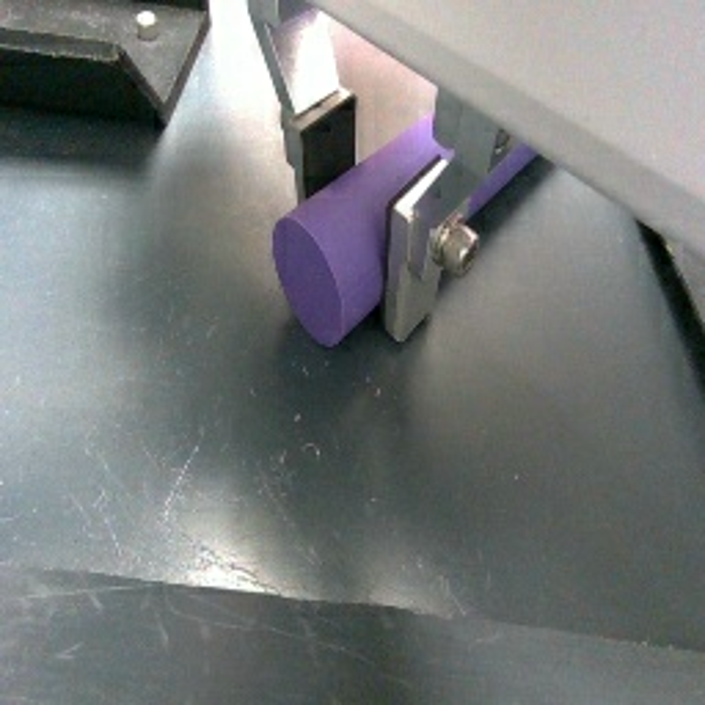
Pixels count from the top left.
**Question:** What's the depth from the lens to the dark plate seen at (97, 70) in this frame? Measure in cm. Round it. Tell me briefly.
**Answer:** 15 cm.

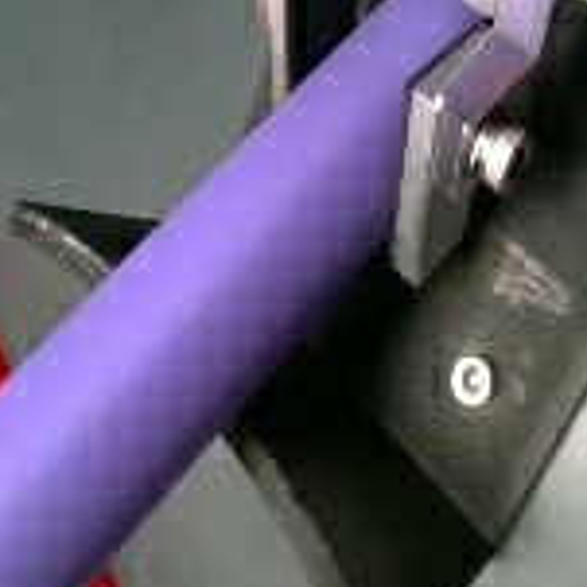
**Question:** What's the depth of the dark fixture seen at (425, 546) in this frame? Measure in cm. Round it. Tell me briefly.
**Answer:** 14 cm.

